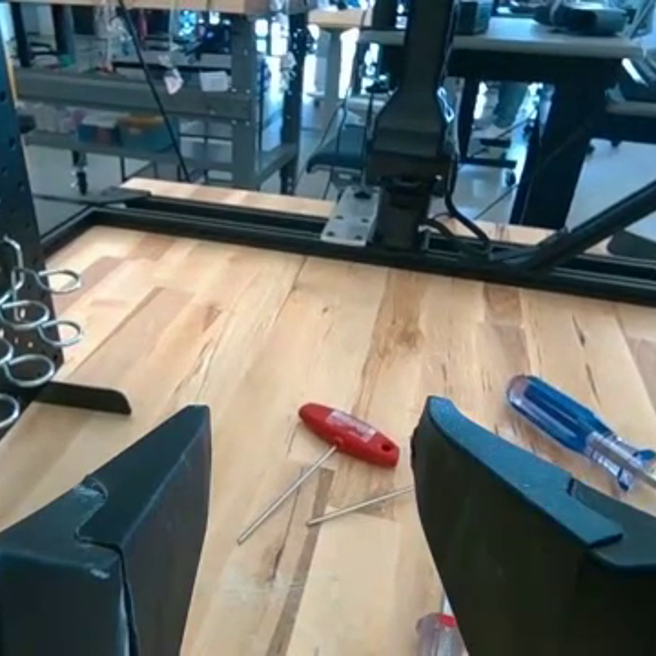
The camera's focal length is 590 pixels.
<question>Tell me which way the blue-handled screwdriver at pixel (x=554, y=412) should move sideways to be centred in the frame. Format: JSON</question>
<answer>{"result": "left"}</answer>
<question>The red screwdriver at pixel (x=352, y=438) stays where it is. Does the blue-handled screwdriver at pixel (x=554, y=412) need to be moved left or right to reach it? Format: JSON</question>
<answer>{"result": "left"}</answer>
